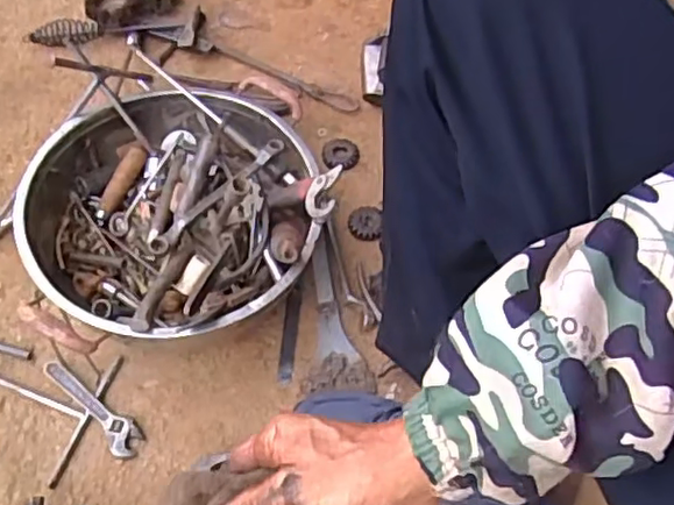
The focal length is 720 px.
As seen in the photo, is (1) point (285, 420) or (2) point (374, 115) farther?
(2) point (374, 115)

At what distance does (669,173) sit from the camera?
1.225ft

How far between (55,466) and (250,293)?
288mm

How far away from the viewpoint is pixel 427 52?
39.0cm

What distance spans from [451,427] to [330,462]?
70 millimetres

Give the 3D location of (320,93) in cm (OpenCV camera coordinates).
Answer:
(-2.4, -23.0, 103.8)

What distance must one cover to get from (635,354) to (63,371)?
0.649m

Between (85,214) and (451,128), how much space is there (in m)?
0.572

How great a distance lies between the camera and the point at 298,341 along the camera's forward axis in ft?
2.755

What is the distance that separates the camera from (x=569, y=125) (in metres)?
0.408

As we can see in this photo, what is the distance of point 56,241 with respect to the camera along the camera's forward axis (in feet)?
2.765

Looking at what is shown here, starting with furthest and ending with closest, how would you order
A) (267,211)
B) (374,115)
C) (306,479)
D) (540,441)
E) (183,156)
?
(374,115), (183,156), (267,211), (306,479), (540,441)

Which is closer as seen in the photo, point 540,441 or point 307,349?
point 540,441

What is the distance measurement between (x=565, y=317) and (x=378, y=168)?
63.3 centimetres

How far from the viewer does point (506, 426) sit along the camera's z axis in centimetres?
34.8

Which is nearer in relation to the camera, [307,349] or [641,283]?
[641,283]

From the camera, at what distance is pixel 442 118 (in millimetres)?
409

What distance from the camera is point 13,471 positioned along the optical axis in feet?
2.521

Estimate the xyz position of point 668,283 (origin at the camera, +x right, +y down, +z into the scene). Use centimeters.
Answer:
(16.1, 1.5, 35.1)

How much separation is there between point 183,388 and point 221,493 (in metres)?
0.409

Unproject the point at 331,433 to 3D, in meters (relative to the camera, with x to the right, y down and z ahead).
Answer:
(-0.003, 0.103, 0.409)

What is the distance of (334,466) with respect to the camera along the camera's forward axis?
0.391 metres

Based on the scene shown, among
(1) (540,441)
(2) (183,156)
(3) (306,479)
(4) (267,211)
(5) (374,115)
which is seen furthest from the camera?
(5) (374,115)
